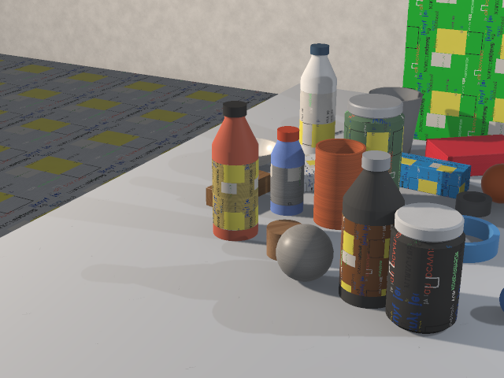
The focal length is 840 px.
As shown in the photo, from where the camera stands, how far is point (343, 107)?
1.636 metres

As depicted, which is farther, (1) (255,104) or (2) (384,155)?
(1) (255,104)

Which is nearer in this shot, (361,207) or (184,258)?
(361,207)

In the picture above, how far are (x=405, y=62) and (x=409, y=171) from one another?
264 mm

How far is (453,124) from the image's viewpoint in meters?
1.418

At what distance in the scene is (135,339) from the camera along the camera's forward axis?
0.861m

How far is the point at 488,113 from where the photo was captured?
1.385 m

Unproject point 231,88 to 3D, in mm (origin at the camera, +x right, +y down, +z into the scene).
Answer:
(-102, -493, 4126)

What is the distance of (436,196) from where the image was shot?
1.218 metres

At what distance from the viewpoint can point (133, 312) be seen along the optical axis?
912 mm

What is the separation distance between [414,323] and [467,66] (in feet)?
2.097

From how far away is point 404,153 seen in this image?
1.273 meters

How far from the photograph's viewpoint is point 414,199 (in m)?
1.207

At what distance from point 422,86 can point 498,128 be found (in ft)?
0.473

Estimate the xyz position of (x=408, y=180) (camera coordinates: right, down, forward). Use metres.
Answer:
(0.231, -0.012, 1.240)

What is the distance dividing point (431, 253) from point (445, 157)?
48.0 cm

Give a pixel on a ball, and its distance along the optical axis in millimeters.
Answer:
[305, 253], 939 millimeters

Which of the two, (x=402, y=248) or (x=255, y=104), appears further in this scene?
(x=255, y=104)
